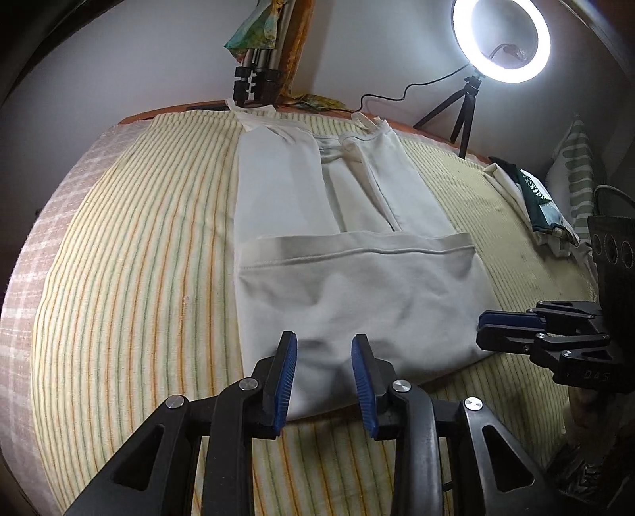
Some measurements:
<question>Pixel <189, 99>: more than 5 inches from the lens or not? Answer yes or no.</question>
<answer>yes</answer>
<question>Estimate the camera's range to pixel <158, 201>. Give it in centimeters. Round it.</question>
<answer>18 centimeters</answer>
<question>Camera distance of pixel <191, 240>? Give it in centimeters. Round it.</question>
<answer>16 centimeters</answer>
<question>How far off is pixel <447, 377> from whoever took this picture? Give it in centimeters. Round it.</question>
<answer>15 centimeters</answer>
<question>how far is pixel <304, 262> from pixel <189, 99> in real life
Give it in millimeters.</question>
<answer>447 millimeters</answer>
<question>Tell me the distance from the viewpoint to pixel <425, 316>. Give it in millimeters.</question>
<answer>159 millimeters</answer>
